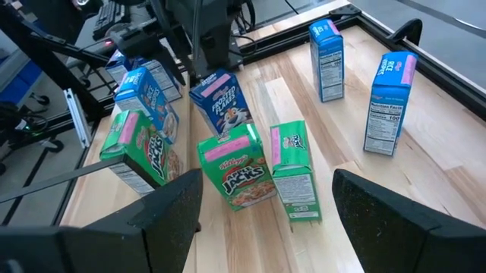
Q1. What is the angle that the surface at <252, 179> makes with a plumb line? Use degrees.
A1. 0°.

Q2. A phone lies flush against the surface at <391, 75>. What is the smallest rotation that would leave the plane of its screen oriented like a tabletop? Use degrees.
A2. 2°.

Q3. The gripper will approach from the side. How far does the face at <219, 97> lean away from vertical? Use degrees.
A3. 0°.

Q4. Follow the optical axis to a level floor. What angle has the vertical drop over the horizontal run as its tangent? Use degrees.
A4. 45°.

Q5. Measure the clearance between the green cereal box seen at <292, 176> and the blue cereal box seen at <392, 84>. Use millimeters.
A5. 88 mm.

